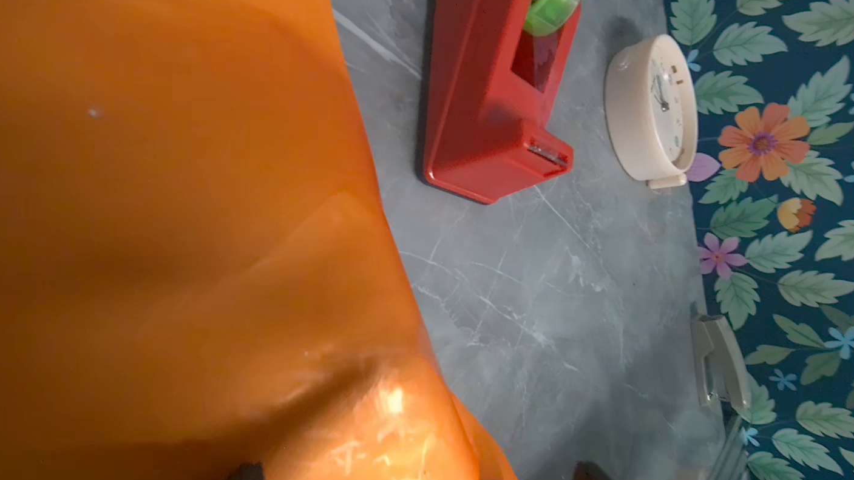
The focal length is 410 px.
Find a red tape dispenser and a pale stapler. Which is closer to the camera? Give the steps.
Red tape dispenser: pixel (499, 64), depth ≈ 20.0 cm
Pale stapler: pixel (717, 360), depth ≈ 48.1 cm
Depths: 20.0 < 48.1
Closer: red tape dispenser
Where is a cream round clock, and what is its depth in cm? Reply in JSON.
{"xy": [654, 107], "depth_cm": 36.9}
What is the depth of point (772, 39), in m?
0.477
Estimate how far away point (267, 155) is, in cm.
9.8
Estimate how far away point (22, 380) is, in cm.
7.1
